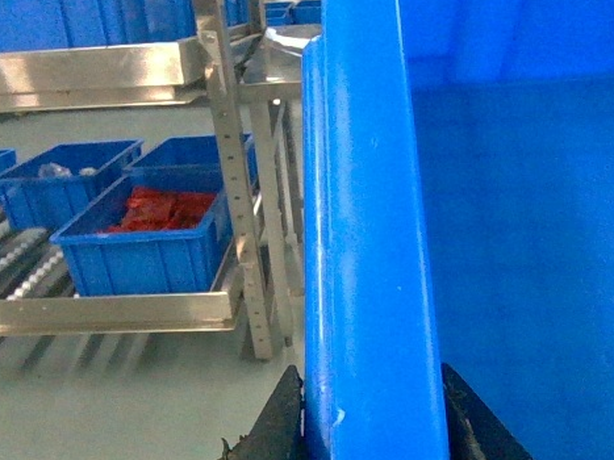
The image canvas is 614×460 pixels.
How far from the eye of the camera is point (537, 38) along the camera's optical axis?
0.873 ft

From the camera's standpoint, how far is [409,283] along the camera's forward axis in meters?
0.08

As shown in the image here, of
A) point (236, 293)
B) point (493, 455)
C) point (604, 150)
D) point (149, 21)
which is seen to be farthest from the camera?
point (236, 293)

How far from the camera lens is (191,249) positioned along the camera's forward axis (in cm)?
120.6

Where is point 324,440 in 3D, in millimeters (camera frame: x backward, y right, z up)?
(-78, 3, -32)

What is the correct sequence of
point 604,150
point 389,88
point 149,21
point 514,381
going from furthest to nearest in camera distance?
point 149,21
point 604,150
point 514,381
point 389,88

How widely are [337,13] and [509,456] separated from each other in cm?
8.4

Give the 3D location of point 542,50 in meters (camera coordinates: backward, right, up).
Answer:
(-0.271, 0.119, 0.091)

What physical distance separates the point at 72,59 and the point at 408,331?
1021 millimetres

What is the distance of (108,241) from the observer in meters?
1.21

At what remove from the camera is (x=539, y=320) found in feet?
0.76

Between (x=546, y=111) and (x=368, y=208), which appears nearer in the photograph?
(x=368, y=208)

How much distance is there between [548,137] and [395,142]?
0.21 m

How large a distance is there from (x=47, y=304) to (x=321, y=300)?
1.33 m

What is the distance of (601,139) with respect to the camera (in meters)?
0.27

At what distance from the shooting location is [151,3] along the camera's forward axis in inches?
40.68

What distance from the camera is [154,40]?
1.04m

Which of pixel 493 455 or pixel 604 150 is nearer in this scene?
pixel 493 455

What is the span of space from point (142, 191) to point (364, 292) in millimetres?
1630

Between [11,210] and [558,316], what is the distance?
1807mm

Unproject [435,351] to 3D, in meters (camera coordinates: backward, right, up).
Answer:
(-0.075, 0.018, -0.018)

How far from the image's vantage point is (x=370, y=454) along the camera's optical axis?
6.8 cm

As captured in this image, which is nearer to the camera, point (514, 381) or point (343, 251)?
point (343, 251)
